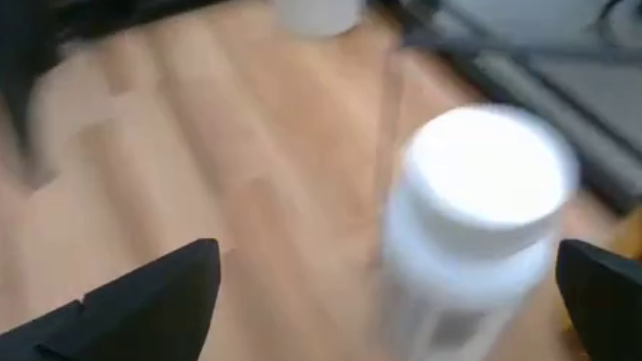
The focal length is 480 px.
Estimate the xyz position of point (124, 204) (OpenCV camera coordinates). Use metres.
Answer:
(-0.147, 0.018, 0.369)

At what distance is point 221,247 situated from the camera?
13.41 inches

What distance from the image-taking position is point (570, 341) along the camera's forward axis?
242 mm

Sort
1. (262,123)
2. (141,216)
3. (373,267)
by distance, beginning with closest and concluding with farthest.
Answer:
(373,267) < (141,216) < (262,123)

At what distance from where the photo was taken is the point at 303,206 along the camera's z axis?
0.360m

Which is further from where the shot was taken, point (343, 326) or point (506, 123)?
point (343, 326)

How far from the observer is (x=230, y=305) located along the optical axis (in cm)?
31.3

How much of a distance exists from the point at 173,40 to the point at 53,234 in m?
0.238

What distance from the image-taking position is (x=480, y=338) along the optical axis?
0.190 m

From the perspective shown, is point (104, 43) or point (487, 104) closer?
point (487, 104)

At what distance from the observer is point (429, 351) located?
0.205m

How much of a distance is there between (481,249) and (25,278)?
1.024 feet

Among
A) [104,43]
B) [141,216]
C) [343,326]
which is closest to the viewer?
[343,326]

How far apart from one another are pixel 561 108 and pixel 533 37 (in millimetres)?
1651

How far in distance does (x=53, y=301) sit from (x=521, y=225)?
0.993ft

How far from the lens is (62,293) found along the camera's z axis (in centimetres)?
32.4

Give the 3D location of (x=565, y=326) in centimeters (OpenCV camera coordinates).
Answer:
(13.0, 7.7, 24.6)

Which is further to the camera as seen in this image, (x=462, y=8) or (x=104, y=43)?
(x=462, y=8)

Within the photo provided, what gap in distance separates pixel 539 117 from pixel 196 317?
0.369m

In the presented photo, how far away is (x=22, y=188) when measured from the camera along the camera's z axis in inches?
15.06

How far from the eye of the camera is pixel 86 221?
14.19 inches

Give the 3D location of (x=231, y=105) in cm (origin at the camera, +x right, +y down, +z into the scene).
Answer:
(-7.9, -6.7, 43.4)

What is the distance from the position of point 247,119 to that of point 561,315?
0.943ft
